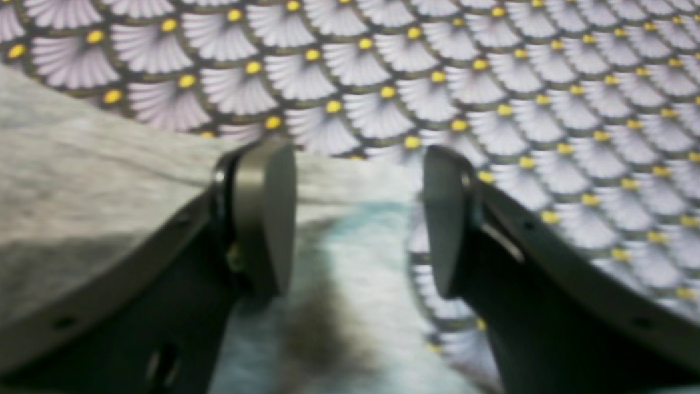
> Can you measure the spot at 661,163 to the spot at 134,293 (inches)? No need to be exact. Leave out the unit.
10
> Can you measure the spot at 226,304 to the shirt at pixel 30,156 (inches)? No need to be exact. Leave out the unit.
4
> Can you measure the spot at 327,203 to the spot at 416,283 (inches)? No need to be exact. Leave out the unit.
2
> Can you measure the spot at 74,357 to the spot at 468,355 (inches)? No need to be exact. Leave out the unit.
5
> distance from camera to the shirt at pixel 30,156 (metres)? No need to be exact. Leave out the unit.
0.13
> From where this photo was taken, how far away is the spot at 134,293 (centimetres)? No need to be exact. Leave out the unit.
6
